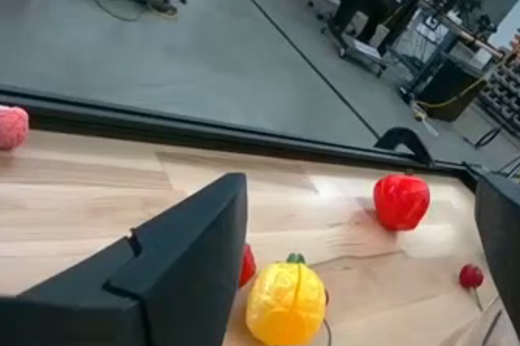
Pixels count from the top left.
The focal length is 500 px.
> Is the yellow fruit beyond where the jaws end up after a 0.1 meters advance along their pointing direction? Reply YES or NO.
YES
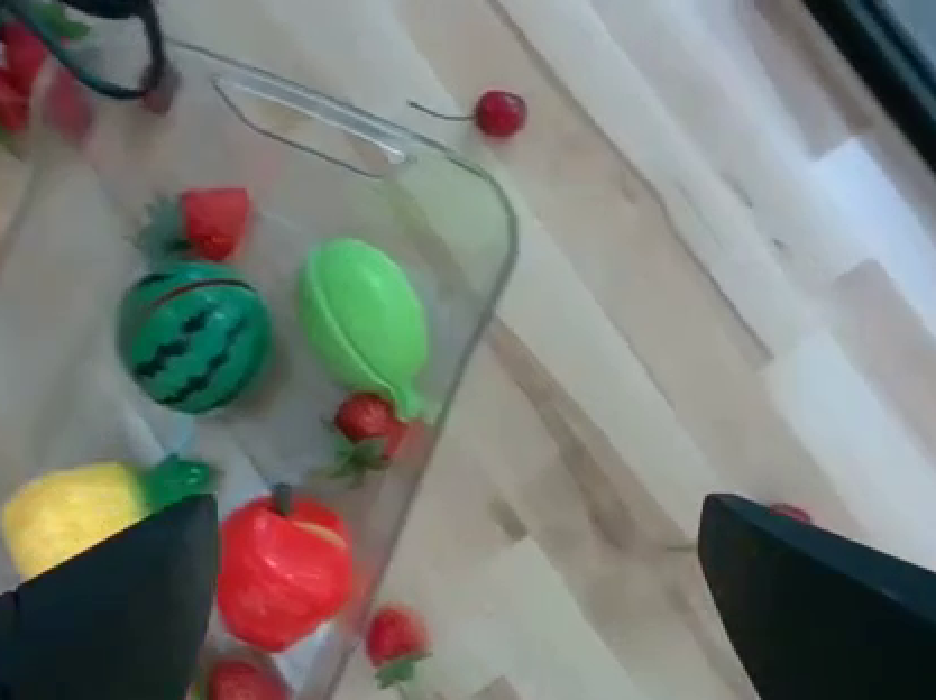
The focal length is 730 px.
> Is the larger red fruit at <288, 570> beyond where the jaws end up after a 0.1 meters advance along their pointing direction? Reply YES or NO.
YES
